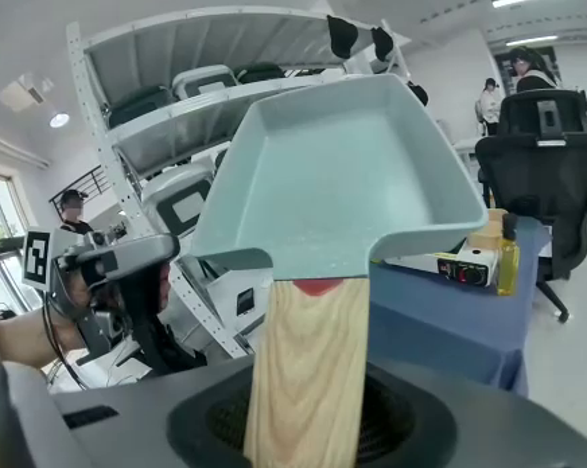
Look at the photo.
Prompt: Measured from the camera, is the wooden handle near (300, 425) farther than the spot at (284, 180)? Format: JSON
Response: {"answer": false}

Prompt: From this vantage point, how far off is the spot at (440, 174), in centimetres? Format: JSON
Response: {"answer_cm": 12.4}

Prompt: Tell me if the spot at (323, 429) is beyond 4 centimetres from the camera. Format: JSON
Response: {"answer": true}

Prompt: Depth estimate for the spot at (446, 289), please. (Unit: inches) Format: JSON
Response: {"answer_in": 17.5}

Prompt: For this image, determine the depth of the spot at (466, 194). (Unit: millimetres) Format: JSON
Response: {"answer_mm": 103}

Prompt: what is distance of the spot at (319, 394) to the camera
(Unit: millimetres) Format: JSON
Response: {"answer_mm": 62}

